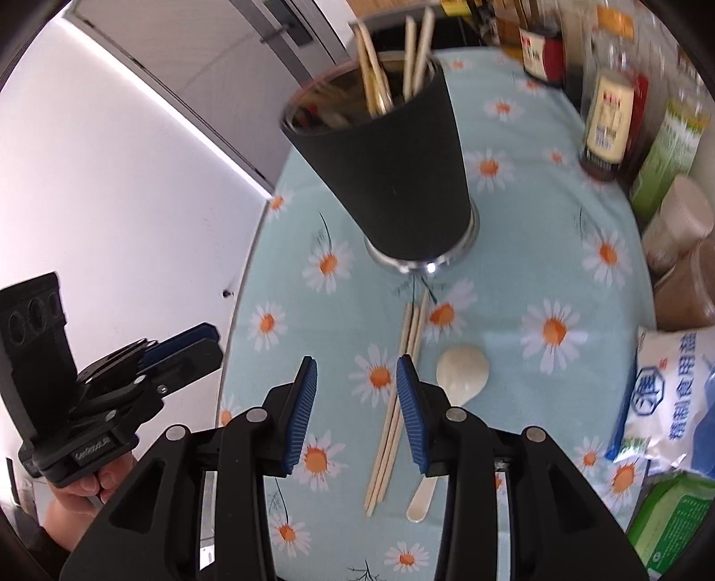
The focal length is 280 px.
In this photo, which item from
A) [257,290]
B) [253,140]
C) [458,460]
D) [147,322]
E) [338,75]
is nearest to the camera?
[458,460]

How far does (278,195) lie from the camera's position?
387mm

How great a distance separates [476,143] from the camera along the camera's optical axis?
271 mm

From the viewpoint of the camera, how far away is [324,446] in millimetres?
230

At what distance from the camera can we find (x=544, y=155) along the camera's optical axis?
22.7 cm

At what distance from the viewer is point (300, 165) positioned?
390 mm

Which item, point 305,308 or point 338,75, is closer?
point 338,75

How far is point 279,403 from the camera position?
0.087m

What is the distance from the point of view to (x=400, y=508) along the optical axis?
0.592ft

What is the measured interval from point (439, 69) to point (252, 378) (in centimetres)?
33.0

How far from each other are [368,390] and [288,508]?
0.528 feet

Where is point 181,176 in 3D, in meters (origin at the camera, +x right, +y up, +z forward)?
(-0.930, 0.649, 1.158)

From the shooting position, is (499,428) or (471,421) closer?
(471,421)

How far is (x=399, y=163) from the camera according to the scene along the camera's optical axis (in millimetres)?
137

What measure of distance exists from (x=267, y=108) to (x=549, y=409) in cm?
147.8

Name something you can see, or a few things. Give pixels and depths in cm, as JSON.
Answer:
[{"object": "white spoon", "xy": [463, 369], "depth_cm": 19.6}]

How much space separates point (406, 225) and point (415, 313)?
0.268 feet

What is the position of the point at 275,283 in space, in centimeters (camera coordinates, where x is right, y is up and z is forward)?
(-9.6, 1.7, 32.3)
